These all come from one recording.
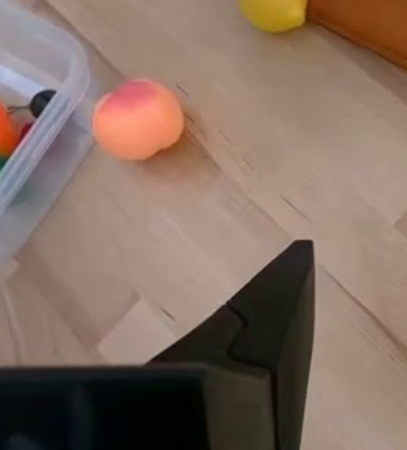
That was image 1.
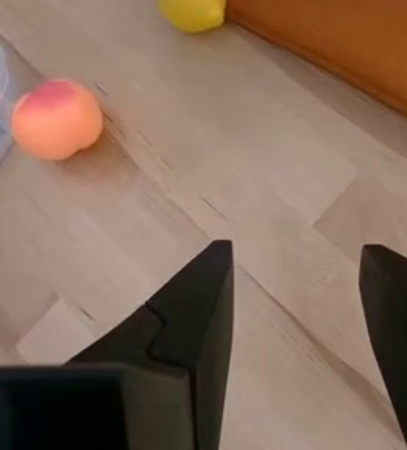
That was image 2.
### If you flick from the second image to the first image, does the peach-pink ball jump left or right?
right

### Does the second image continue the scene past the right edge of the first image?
yes

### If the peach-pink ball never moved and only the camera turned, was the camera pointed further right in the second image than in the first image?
yes

